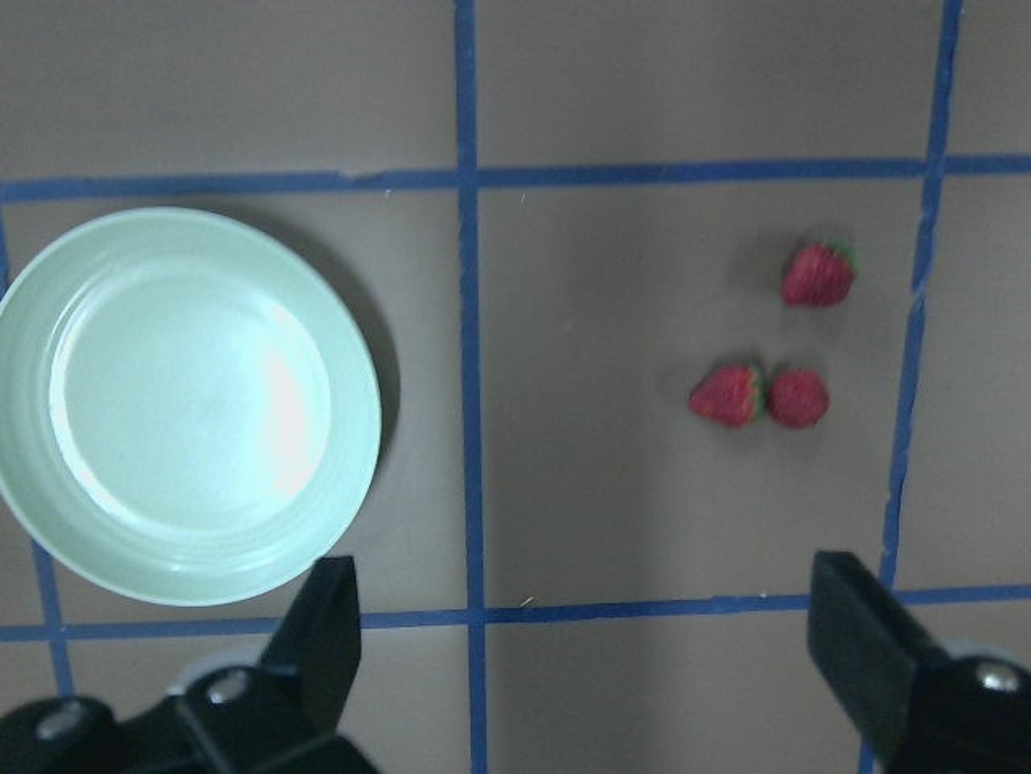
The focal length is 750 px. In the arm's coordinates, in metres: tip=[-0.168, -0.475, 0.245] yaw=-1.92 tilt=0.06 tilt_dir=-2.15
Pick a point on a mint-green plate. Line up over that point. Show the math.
Mint-green plate: at (186, 403)
Where the gripper would land: (534, 356)
Error right in the image ≈ -0.183 m
Error up in the image ≈ -0.021 m
Image right, in the arm's axes = (cos(yaw), sin(yaw)) = (cos(-1.92), sin(-1.92)) = (-0.342, -0.940)
Image up, in the arm's axes = (-sin(yaw), cos(yaw)) = (0.940, -0.342)
Move = error right × image right + error up × image up = -0.183 × (-0.342, -0.940) + (-0.021) × (0.940, -0.342) = (0.043, 0.179) m
Target = tip + move = (-0.168, -0.475) + (0.043, 0.179) = (-0.125, -0.296) m
Distance to move = √(0.043² + 0.179²) = 0.184 m
Lined up already (within 0.02 m)? 0.184 ≥ 0.02, so no
